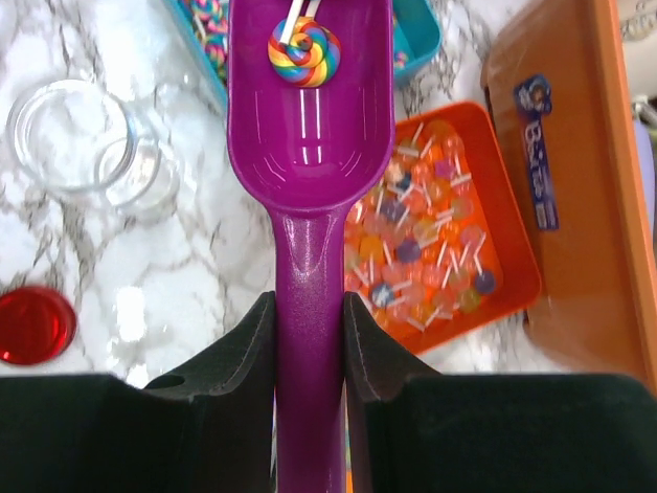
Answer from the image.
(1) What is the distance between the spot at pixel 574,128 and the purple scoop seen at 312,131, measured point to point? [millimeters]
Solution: ~211 millimeters
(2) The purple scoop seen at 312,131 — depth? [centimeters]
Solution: ~16.2 centimeters
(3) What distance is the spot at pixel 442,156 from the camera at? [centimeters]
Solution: ~38.8 centimeters
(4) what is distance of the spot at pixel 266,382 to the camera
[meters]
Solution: ~0.105 meters
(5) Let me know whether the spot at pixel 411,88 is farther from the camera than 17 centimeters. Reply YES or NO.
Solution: YES
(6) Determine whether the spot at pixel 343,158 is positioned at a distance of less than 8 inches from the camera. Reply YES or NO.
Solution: YES
